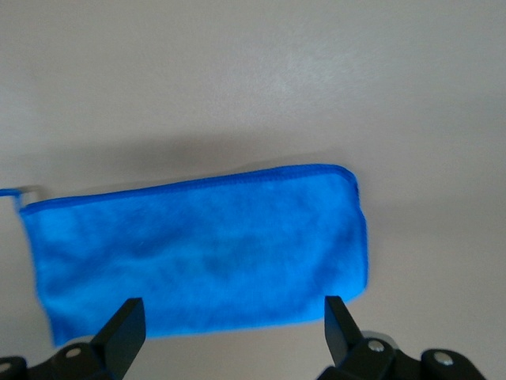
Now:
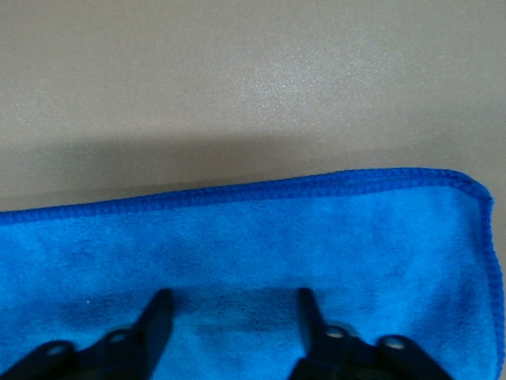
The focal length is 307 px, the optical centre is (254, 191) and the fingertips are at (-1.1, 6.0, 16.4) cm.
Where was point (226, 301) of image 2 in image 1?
[218, 241]
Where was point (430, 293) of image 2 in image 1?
[332, 233]
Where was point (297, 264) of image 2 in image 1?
[256, 218]
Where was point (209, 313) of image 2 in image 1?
[209, 248]
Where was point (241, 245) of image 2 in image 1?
[225, 209]
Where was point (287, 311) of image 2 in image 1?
[252, 246]
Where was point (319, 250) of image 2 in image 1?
[267, 210]
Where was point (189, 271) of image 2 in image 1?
[197, 224]
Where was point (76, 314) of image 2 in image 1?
[136, 249]
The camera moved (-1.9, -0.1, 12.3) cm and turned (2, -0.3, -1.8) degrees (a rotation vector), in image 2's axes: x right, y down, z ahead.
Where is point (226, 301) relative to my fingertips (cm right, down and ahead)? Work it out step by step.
In image 1: (218, 241)
Lens distortion: small
Corrected for the turn = (218, 241) rotated by (-2, 0.3, 1.8) degrees = (218, 251)
Shift in y = 251 − 301 = -50 px
Pixels from centre = 251 − 191 = 60 px
Depth = (focal length × move down − pixels from centre × move ahead) ÷ shift = (307 × (-0.1) − 60 × 12.3) ÷ (-50) = (-30.7 − 738) ÷ (-50) = -768.7 ÷ (-50) = 15.4 cm
Right of the camera = (x − centre x) × depth ÷ focal length = (226 − 254) × 15.4 ÷ 307 = -1.4 cm
Down from the camera = (y − centre y) × depth ÷ focal length = (301 − 191) × 15.4 ÷ 307 = 5.5 cm
Offset = (right, down, depth) − fingertips = (-1.4, 5.5, 15.4) − (-1.1, 6.0, 16.4) = (-0.3, -0.5, -1.0) cm
Between the fingers? yes
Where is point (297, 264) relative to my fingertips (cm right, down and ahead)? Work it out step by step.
In image 1: (256, 218)
Lens distortion: small
Corrected for the turn = (256, 218) rotated by (-2, 0.3, 1.8) degrees = (257, 229)
Shift in x = 257 − 297 = -40 px
Pixels from centre = 257 − 254 = 3 px
Depth = (focal length × move right − pixels from centre × move ahead) ÷ shift = (307 × (-1.9) − 3 × 12.3) ÷ (-40) = (-583.3 − 36.9) ÷ (-40) = -620.2 ÷ (-40) = 15.5 cm
Right of the camera = (x − centre x) × depth ÷ focal length = (297 − 254) × 15.5 ÷ 307 = 2.2 cm
Down from the camera = (y − centre y) × depth ÷ focal length = (264 − 191) × 15.5 ÷ 307 = 3.7 cm
Offset = (right, down, depth) − fingertips = (2.2, 3.7, 15.5) − (-1.1, 6.0, 16.4) = (3.3, -2.3, -0.9) cm
Between the fingers? no
